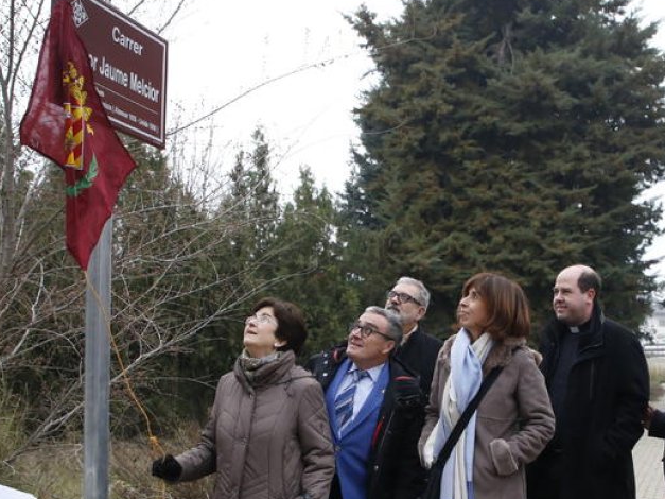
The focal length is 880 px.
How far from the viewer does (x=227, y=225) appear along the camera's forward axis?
5875 mm

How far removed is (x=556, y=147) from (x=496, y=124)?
1.37 meters

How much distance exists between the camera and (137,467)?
20.9ft

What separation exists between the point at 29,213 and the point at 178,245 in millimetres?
988

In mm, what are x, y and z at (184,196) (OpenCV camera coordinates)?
(-955, -339, 5920)

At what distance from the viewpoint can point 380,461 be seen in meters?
4.25

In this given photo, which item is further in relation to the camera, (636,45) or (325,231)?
(636,45)

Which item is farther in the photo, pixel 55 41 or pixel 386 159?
pixel 386 159

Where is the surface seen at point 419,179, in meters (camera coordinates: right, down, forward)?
(1.83, -1.45, 18.32)

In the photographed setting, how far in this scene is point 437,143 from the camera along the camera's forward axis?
18.5m

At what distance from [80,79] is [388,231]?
14960 millimetres

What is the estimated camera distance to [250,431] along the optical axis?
4.07 meters

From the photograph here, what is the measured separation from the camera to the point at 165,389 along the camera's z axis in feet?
29.6

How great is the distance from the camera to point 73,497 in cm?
484

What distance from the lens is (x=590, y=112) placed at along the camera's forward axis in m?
18.6

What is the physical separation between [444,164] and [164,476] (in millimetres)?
15326

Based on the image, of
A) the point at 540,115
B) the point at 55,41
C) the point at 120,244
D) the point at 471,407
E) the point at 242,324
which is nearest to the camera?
the point at 55,41

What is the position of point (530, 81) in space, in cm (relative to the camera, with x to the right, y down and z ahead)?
(408, -347, 1786)

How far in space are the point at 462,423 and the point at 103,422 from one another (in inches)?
68.3

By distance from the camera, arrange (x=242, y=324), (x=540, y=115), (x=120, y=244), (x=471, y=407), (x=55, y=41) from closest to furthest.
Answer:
(x=55, y=41)
(x=471, y=407)
(x=120, y=244)
(x=242, y=324)
(x=540, y=115)

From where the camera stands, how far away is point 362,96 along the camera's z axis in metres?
19.7

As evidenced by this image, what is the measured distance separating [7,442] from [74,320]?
845mm

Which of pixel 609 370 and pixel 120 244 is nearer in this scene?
pixel 609 370
